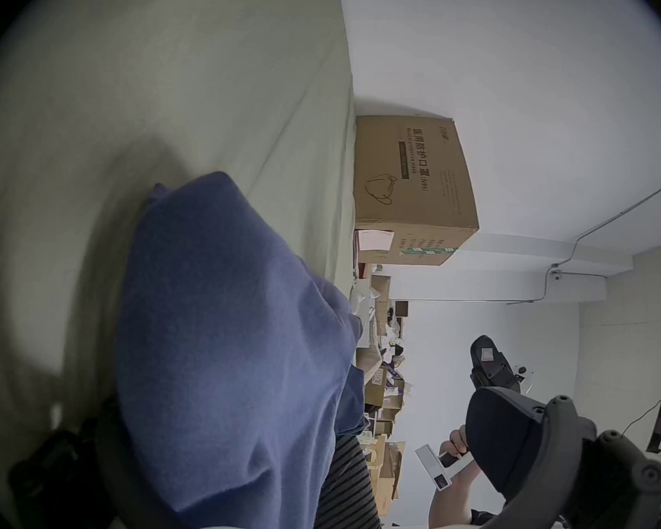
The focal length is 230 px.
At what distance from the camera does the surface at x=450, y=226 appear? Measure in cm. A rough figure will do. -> about 78 cm
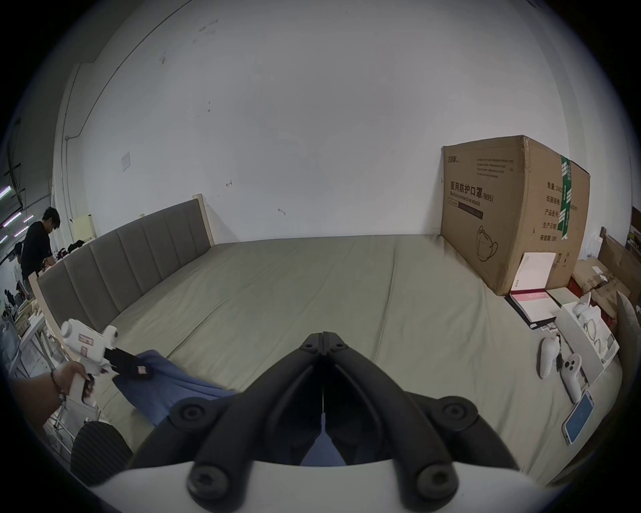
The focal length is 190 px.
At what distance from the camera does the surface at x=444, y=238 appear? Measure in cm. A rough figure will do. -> about 88 cm
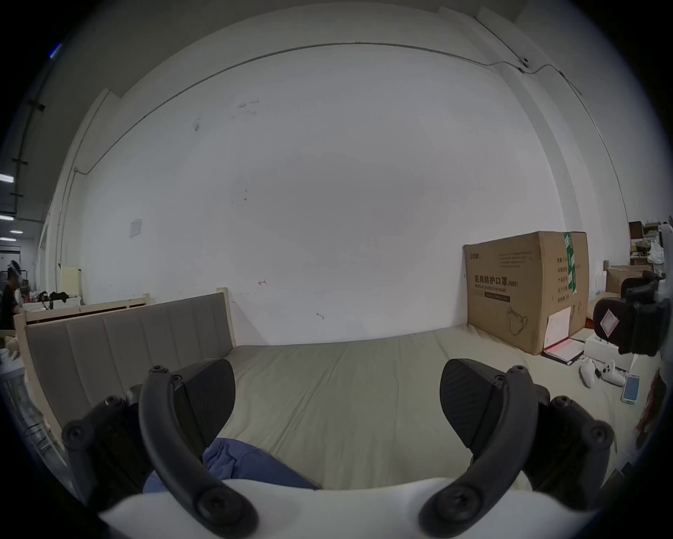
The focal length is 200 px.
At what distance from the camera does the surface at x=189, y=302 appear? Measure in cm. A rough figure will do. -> about 78 cm
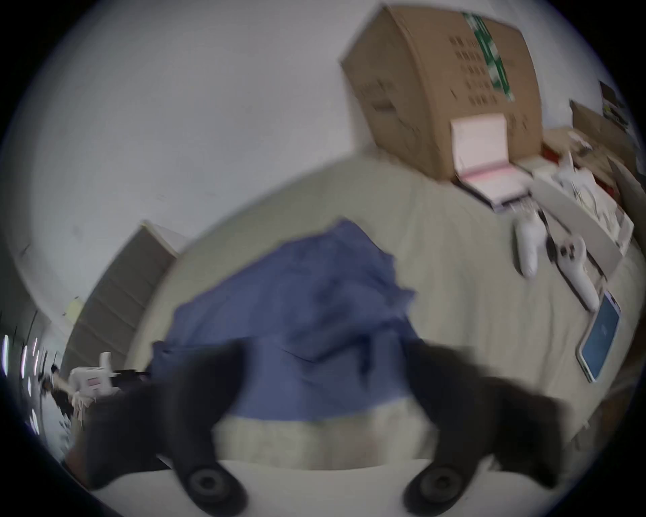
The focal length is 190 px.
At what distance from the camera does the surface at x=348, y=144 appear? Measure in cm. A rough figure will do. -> about 86 cm
